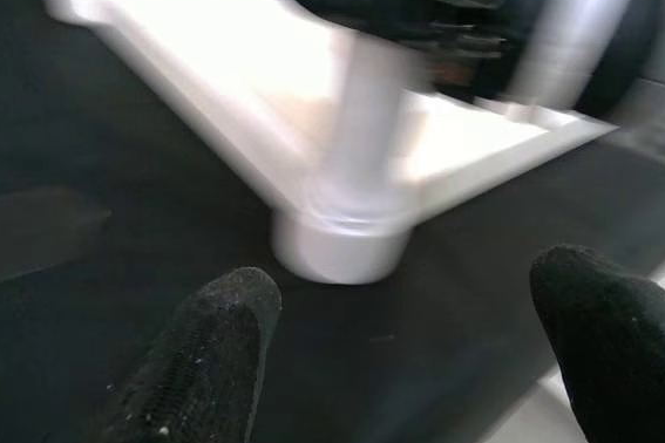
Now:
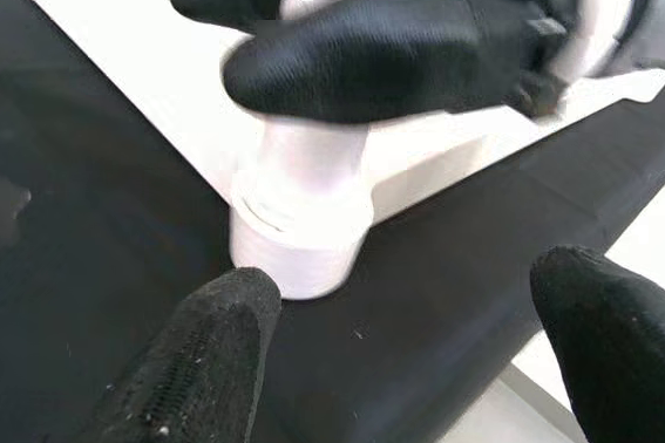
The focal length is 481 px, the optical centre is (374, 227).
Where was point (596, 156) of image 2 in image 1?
[624, 165]
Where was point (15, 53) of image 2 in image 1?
[89, 85]
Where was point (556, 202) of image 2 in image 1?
[585, 210]
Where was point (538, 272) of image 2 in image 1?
on the gripper
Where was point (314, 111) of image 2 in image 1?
moved
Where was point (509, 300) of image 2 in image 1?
hidden
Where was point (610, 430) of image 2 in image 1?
on the gripper
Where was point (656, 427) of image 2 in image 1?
on the gripper
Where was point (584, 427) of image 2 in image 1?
on the gripper
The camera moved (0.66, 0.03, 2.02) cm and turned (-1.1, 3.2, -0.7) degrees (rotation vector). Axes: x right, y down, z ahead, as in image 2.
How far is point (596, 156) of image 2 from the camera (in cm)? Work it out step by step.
Same point in image 1: (624, 165)
Lens distortion: small
Corrected for the turn = (624, 165) rotated by (1.1, -3.2, 0.7) degrees = (592, 160)
Parallax in x = 592 − 596 = -4 px, too small to triangulate
Depth ≈ 40.3 cm
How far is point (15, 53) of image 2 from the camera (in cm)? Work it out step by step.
Same point in image 1: (89, 85)
Lens distortion: small
Corrected for the turn = (89, 85) rotated by (1.1, -3.2, 0.7) degrees = (51, 66)
Parallax in x = 51 − 15 = 36 px
Pixels from centre = 51 − 374 = -323 px
Depth = (focal length × move right − pixels from centre × move ahead) ÷ parallax = (481 × 0.66 − (-323) × 2.02) ÷ 36 = (317.46 − (-652.46)) ÷ 36 = 969.92 ÷ 36 = 26.9 cm
